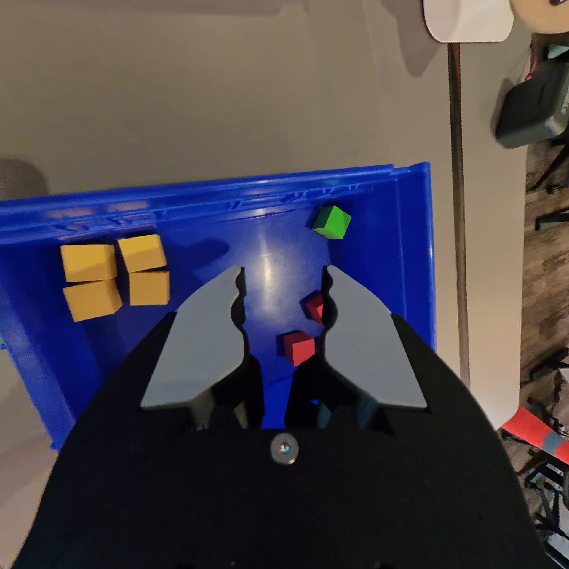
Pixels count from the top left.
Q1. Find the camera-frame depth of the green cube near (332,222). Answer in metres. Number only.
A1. 0.240

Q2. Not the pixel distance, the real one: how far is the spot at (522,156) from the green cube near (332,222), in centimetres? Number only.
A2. 38.7

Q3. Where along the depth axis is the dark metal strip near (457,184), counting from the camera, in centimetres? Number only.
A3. 33.7

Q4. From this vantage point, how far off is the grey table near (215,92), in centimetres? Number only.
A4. 20.7

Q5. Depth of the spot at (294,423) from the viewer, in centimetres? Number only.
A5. 22.7

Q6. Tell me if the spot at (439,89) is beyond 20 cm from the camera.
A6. yes

